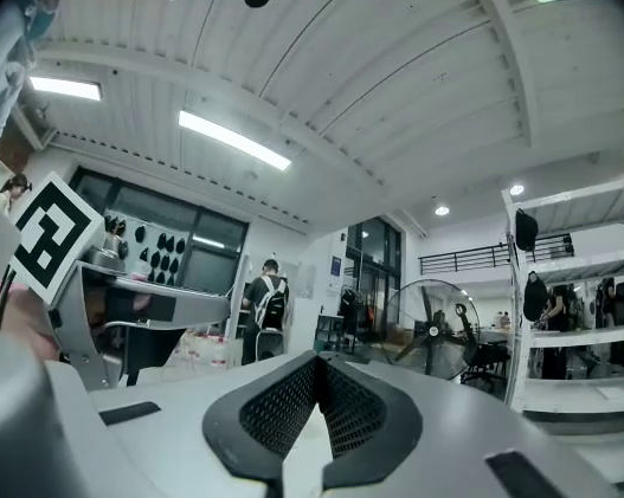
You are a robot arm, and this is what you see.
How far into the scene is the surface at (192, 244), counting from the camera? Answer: 287.3 centimetres or so.
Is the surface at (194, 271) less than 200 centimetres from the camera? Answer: no
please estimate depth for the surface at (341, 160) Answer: 198.3 centimetres from the camera.
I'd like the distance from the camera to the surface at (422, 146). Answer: Estimated at 164.7 centimetres.
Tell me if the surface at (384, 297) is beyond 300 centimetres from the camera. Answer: yes
